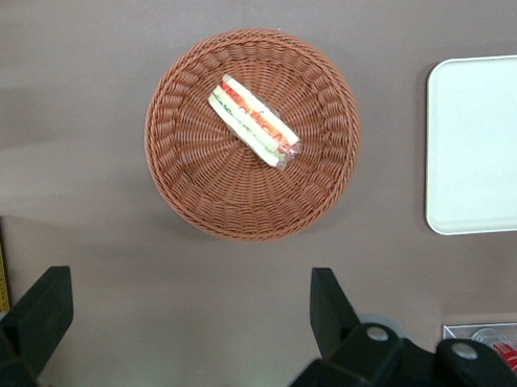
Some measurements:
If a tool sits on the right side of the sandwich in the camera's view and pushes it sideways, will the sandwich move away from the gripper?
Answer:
No.
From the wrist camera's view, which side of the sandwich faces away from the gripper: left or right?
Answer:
Right.
